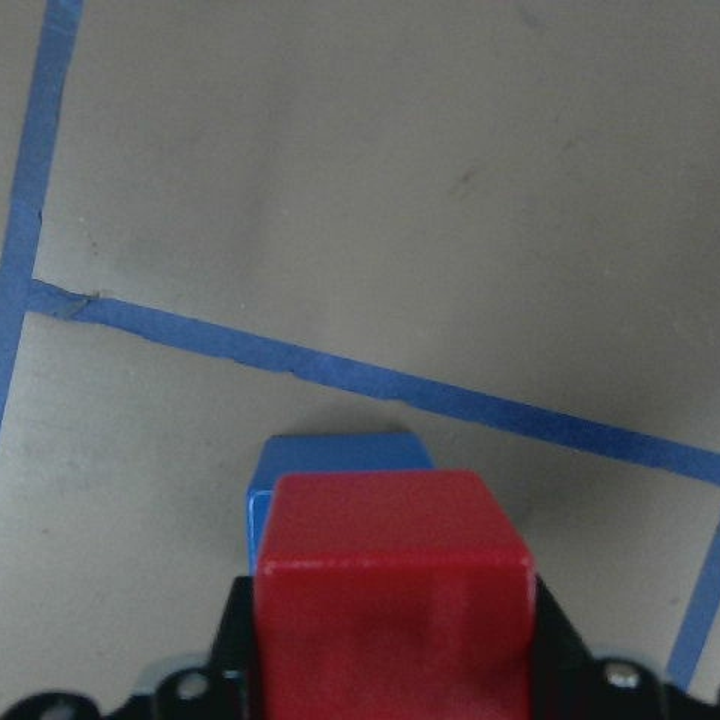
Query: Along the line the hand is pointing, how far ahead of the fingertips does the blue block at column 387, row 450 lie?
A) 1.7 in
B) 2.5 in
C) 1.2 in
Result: A) 1.7 in
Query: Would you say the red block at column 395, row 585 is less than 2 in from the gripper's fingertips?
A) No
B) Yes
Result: B) Yes
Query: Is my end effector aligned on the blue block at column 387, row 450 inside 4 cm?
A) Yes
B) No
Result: A) Yes
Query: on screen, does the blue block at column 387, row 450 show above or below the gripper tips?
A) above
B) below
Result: A) above
